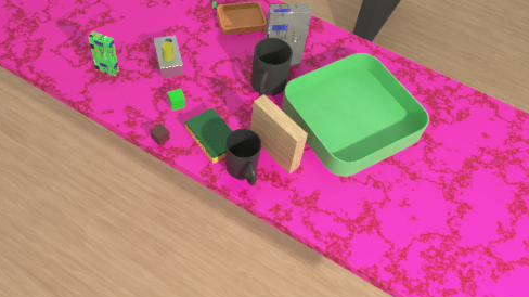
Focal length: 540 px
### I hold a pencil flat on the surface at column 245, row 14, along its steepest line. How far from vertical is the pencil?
Roughly 89°

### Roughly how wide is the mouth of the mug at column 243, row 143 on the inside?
Roughly 6.8 centimeters

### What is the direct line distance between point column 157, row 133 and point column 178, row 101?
Roughly 9.6 centimeters

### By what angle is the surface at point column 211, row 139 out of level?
Roughly 0°

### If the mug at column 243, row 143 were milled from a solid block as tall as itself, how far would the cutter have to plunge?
Roughly 8.2 centimeters

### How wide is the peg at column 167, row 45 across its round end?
Roughly 2.6 centimeters

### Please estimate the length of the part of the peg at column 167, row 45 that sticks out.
Roughly 3.5 centimeters

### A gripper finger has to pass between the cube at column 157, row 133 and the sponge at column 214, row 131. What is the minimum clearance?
Roughly 4.1 centimeters

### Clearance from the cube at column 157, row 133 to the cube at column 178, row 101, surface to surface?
Roughly 5.8 centimeters

